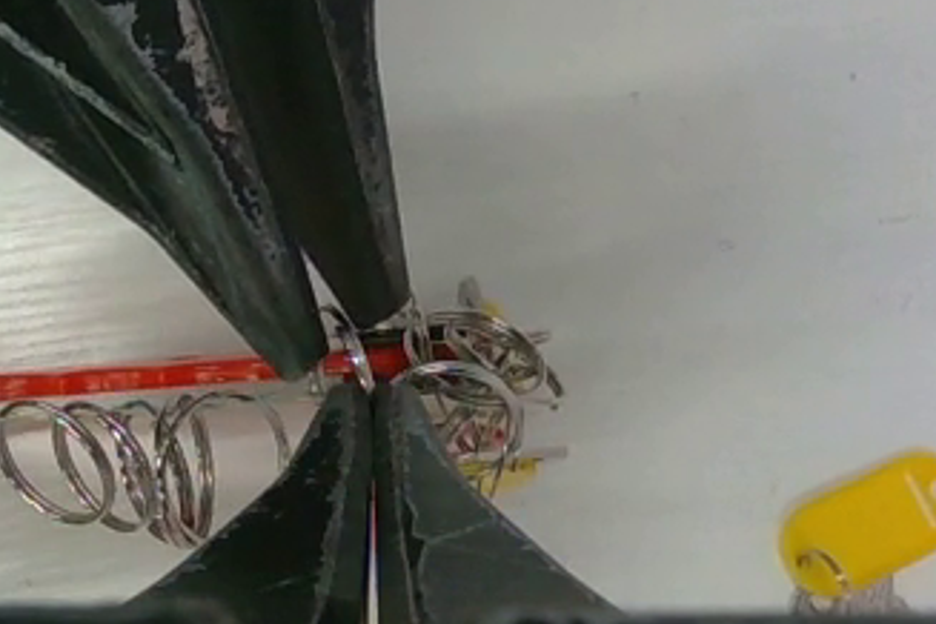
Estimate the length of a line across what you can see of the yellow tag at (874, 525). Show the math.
True span ≈ 2.2 cm
Opposite edges: (851, 478), (896, 567)
Span in the image = √((896 − 851)² + (567 − 478)²) = 100 px
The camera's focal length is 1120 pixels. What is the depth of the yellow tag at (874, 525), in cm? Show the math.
Distance from the camera = focal length × true span ÷ span in the image = 1120 × 2.2 ÷ 100 = 24.6 cm
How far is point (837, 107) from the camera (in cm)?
28.5
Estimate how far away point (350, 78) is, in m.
0.13
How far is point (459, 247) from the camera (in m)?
0.27
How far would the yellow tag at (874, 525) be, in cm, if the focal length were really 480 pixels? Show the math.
Distance from the camera = focal length × true span ÷ span in the image = 480 × 2.2 ÷ 100 = 10.6 cm
